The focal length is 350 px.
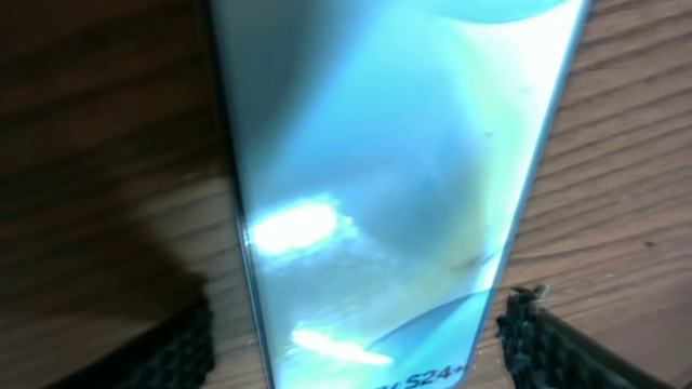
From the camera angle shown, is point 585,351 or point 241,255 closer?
point 585,351

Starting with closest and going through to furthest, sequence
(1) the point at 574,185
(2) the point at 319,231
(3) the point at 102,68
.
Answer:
(3) the point at 102,68 → (2) the point at 319,231 → (1) the point at 574,185

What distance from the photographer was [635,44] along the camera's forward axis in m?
0.090

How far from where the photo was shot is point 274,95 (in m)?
0.067

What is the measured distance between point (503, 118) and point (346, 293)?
0.199ft

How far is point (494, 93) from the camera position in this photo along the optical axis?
0.260 ft

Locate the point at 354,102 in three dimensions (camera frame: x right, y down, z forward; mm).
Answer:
(1, -19, 71)

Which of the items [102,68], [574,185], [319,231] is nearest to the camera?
[102,68]

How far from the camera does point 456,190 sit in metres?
0.090

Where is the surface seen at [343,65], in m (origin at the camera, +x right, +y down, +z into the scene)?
(-0.001, -0.025, 0.067)

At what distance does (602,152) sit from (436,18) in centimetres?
7.7

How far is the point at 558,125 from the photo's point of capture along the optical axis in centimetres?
9.7

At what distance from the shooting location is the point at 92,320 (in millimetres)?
86

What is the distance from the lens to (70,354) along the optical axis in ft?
0.293

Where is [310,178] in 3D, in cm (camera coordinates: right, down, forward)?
(-0.8, -0.4, 7.7)

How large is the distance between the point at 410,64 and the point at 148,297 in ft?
0.271

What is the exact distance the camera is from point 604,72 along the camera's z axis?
0.092 metres

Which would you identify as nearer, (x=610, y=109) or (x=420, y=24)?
(x=420, y=24)

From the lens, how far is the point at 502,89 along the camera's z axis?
0.079 metres

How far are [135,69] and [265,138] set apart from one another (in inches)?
1.00

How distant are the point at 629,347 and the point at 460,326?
0.483 ft

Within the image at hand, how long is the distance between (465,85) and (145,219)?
2.97 inches

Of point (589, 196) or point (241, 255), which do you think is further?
point (589, 196)
